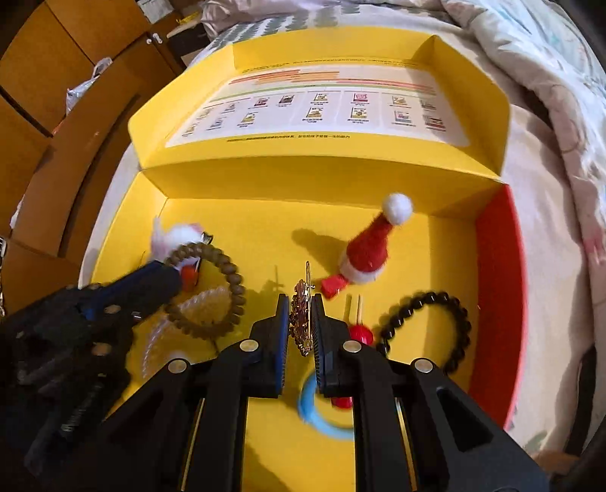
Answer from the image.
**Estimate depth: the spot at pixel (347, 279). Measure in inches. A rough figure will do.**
It's 6in away.

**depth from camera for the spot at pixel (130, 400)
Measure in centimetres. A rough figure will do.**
It's about 4cm away.

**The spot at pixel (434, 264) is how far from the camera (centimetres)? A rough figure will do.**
15cm from the camera.

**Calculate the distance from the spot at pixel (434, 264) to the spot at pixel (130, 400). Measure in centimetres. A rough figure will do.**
Roughly 18cm.

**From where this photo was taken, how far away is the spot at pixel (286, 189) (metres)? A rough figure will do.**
I'd say 0.18m.

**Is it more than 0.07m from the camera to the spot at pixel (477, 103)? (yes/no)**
yes

